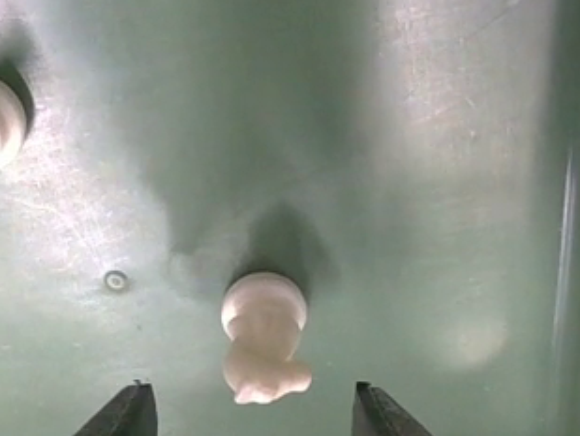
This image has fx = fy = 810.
viewer distance to the spot at (194,350): 7 inches
Distance (the spot at (333,160), the spot at (21,175)): 2 inches
distance between the spot at (113,136) and the spot at (541,21): 3 inches
Euclidean distance the spot at (194,350) to the spot at (109,108): 2 inches
the spot at (109,108) depth: 6 inches
camera depth of the spot at (32,98): 6 inches
